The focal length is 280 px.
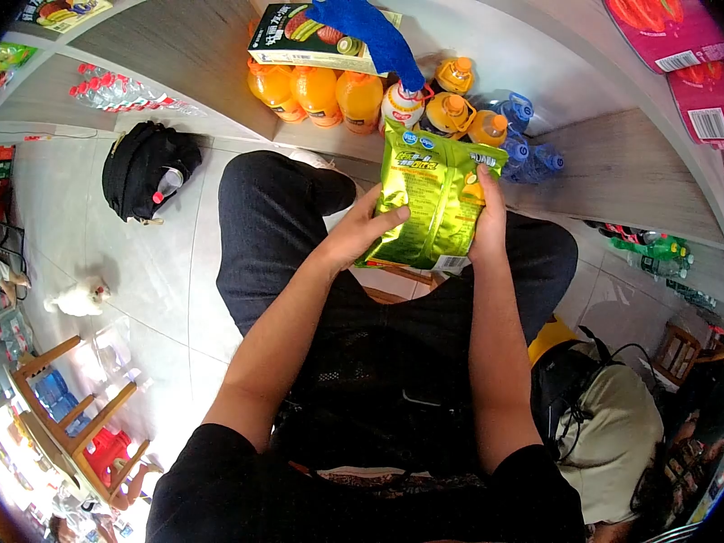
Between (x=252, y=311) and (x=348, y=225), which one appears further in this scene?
(x=252, y=311)

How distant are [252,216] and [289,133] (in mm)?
497

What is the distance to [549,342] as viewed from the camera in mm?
757

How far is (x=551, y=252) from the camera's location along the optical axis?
0.351m

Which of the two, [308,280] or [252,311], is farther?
[252,311]

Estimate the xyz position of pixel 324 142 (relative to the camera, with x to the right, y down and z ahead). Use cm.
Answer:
(-10.6, -36.1, 71.4)

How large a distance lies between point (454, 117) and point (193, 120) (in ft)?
2.651

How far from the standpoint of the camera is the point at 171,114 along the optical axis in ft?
2.166

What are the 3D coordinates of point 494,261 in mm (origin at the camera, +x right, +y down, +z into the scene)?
(163, -12, 317)

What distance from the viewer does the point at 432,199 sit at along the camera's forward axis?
0.976 ft

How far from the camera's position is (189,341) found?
958 millimetres

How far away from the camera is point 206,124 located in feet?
2.378

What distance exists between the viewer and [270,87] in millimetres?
454

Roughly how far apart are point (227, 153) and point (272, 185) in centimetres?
61.1

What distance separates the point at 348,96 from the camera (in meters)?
0.442

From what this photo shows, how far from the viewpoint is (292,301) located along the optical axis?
12.79 inches

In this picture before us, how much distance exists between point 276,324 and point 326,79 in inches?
17.36

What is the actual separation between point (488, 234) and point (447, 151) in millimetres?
110

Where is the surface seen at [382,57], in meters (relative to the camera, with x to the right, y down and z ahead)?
(0.030, -0.307, 0.311)

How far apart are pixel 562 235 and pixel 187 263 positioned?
109.5cm
